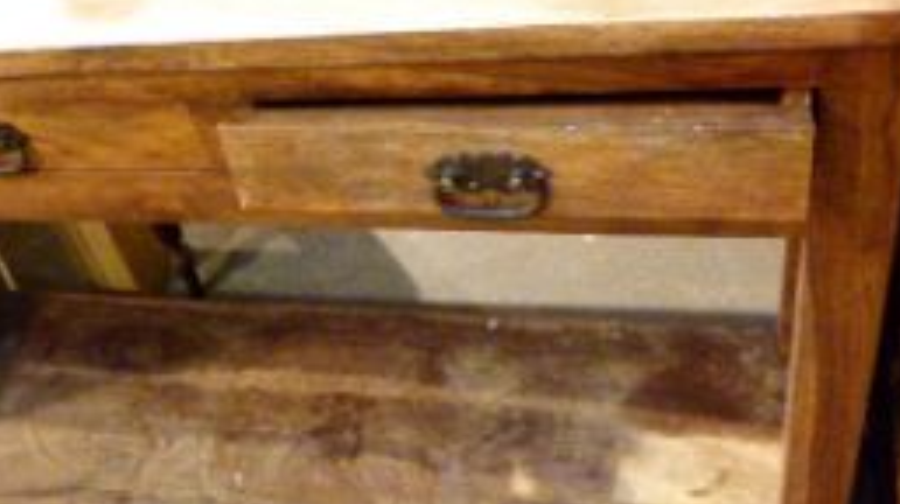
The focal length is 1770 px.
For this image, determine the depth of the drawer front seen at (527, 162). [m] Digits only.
1.351
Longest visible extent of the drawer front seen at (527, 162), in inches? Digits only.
17.4
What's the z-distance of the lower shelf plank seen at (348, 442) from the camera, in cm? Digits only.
200.9
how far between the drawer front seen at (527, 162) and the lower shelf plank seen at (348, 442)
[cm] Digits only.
71.6
